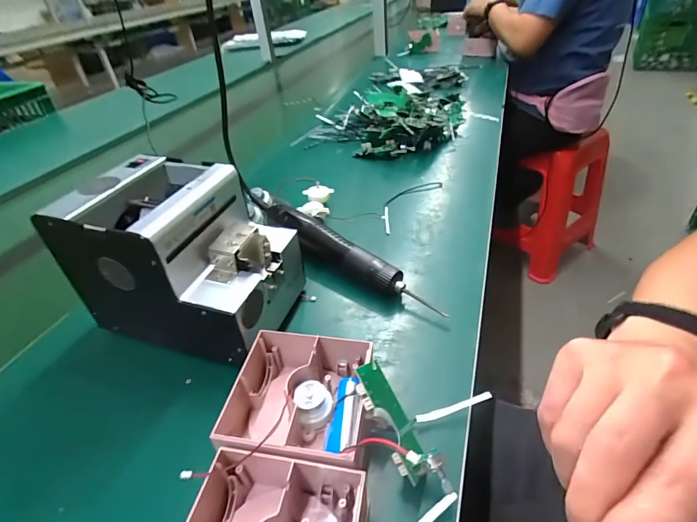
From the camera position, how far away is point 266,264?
36.9cm

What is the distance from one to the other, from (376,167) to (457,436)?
19.29 inches

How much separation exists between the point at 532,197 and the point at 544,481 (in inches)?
45.67

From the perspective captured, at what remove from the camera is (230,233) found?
0.356 m

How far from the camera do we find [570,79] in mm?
1114

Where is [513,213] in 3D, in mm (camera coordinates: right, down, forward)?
(608, -175, 1444)

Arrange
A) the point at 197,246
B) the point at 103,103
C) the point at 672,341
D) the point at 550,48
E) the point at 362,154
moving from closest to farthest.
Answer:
the point at 672,341, the point at 197,246, the point at 362,154, the point at 550,48, the point at 103,103

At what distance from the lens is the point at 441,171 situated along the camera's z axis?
662mm

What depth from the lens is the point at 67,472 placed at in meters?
0.311

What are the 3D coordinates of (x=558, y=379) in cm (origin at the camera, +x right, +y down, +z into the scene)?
(10.9, 6.2, 20.3)

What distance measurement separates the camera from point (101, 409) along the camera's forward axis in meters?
0.349

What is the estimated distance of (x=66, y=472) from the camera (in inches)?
12.25

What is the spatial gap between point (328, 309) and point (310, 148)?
438 mm

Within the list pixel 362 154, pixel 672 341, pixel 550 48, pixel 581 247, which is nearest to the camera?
pixel 672 341

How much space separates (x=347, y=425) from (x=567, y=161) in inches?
51.43

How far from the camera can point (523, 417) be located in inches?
18.72

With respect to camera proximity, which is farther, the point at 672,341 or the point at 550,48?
the point at 550,48

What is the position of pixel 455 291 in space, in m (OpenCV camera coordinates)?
(0.121, 0.035, 0.442)

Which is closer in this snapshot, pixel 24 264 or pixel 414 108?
pixel 24 264

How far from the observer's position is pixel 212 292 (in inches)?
13.24

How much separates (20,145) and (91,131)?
0.192 meters

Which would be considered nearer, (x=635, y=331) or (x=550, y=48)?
(x=635, y=331)

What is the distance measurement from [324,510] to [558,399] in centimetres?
17.2
